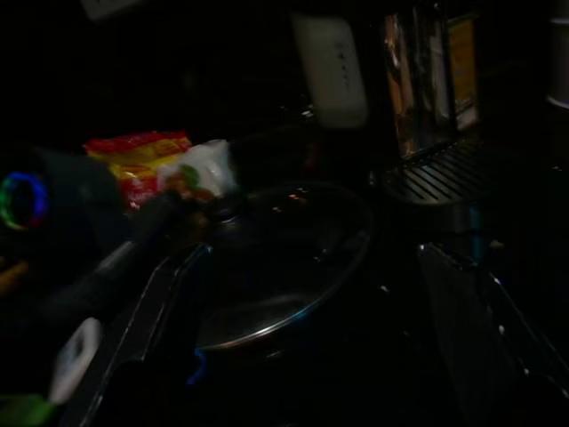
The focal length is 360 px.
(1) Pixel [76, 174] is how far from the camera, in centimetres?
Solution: approximately 43.8 centimetres
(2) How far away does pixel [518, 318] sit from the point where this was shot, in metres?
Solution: approximately 0.070 metres
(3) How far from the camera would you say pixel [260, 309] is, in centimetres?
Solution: approximately 28.5 centimetres
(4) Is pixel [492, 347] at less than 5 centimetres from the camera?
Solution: no
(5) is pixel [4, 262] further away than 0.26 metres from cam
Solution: yes
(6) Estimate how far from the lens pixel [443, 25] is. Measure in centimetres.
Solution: approximately 35.5 centimetres
